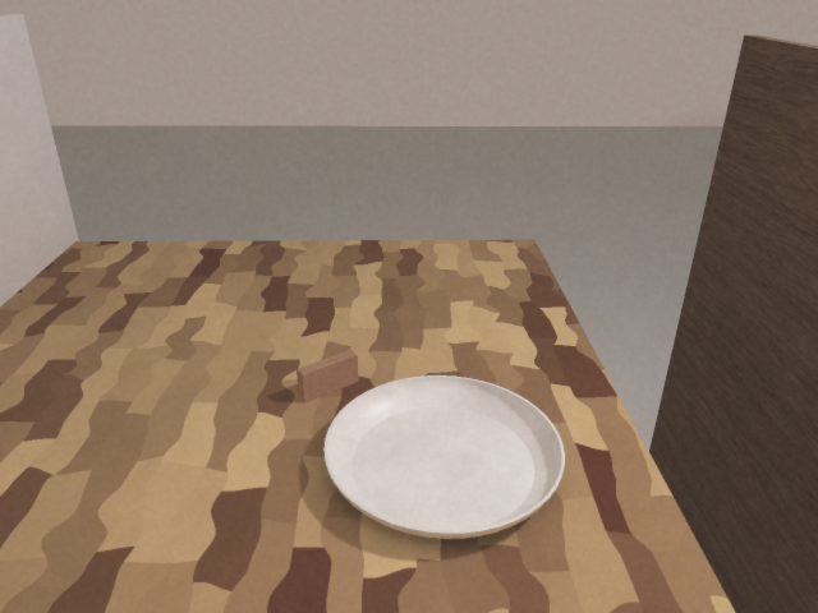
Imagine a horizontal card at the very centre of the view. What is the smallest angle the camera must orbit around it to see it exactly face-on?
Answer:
62°
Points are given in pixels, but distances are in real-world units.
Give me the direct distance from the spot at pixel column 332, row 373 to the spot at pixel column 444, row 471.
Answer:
182 mm
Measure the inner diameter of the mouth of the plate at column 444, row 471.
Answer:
221 mm
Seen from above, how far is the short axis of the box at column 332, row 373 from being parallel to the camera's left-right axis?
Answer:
53°
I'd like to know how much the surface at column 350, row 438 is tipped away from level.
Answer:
35°
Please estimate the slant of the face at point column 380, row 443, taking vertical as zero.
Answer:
90°
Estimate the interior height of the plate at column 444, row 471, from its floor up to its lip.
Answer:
25 mm
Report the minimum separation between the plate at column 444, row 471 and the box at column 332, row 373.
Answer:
54 mm
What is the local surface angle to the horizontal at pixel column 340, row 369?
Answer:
90°
